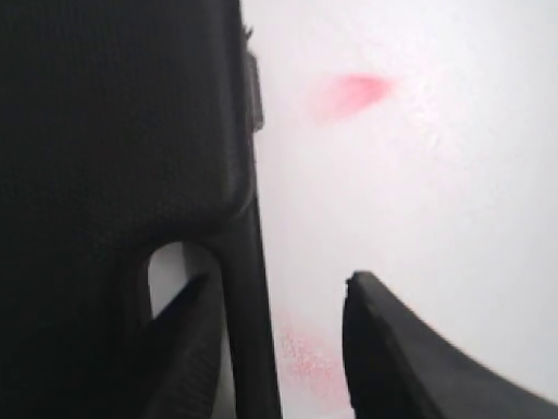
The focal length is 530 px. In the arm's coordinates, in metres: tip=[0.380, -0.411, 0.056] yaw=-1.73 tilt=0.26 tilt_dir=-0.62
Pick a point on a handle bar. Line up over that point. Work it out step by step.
Handle bar: pixel (257, 346)
Going straight down, the gripper lands at: (269, 284)
Offset right in the image ≈ -0.004 m
Offset up in the image ≈ -0.018 m
Image right, in the arm's axes = (cos(yaw), sin(yaw)) = (cos(-1.73), sin(-1.73)) = (-0.159, -0.987)
Image up, in the arm's axes = (-sin(yaw), cos(yaw)) = (0.987, -0.159)
Move = offset right * image right + offset up * image up = -0.004 * (-0.159, -0.987) + (-0.018) * (0.987, -0.159) = (-0.017, 0.007) m
Target = tip + move = (0.380, -0.411) + (-0.017, 0.007) = (0.363, -0.404) m
Length of the move = sqrt((-0.017)^2 + 0.007^2) = 0.018 m
Lined up already (within 0.02 m)? 0.018 < 0.02, so yes
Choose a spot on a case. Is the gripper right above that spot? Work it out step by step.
Case: pixel (74, 149)
Going straight down, the gripper lands at: (269, 284)
Offset right in the image ≈ -0.050 m
Offset up in the image ≈ 0.040 m
Image right, in the arm's axes = (cos(yaw), sin(yaw)) = (cos(-1.73), sin(-1.73)) = (-0.159, -0.987)
Image up, in the arm's axes = (-sin(yaw), cos(yaw)) = (0.987, -0.159)
Move = offset right * image right + offset up * image up = -0.050 * (-0.159, -0.987) + 0.040 * (0.987, -0.159) = (0.047, 0.043) m
Target = tip + move = (0.380, -0.411) + (0.047, 0.043) = (0.427, -0.368) m
Length of the move = sqrt(0.047^2 + 0.043^2) = 0.064 m
Lined up (within 0.02 m)? 0.064 >= 0.02, so no
